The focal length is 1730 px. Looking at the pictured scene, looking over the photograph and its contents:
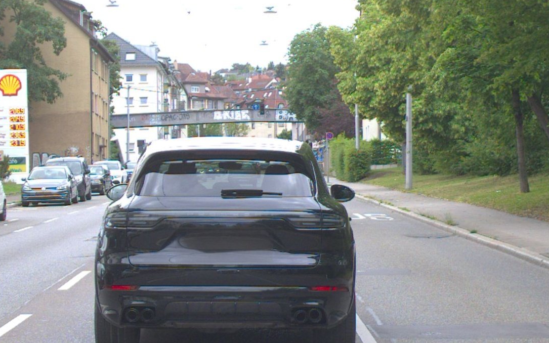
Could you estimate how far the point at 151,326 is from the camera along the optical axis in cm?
1222

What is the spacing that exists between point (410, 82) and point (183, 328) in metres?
50.3

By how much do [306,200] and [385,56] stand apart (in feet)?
205

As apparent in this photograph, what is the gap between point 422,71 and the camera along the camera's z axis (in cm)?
6216

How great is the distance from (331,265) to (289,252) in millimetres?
313

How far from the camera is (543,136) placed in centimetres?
5749

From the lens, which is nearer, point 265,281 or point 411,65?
point 265,281

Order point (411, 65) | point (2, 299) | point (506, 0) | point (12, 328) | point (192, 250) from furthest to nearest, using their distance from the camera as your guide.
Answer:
point (411, 65) → point (506, 0) → point (2, 299) → point (12, 328) → point (192, 250)

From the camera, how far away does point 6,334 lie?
14.8 metres

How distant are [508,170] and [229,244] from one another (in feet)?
165

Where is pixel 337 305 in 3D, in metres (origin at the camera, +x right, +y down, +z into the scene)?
(0.44, 0.94, 12.15)

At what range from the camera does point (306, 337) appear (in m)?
12.4

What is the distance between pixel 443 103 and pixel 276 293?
5105cm

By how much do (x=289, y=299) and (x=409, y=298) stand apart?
6989 mm

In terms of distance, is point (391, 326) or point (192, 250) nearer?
point (192, 250)

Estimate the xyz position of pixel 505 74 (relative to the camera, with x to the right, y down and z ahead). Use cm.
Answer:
(606, -254, 4558)

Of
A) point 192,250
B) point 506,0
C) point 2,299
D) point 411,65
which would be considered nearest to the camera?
point 192,250

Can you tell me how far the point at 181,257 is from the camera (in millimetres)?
12066

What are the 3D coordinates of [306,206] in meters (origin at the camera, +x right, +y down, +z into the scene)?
(0.22, 0.24, 12.15)

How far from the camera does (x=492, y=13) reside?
4213cm

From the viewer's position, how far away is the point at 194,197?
12212 millimetres

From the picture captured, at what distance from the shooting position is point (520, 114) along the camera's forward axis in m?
55.4
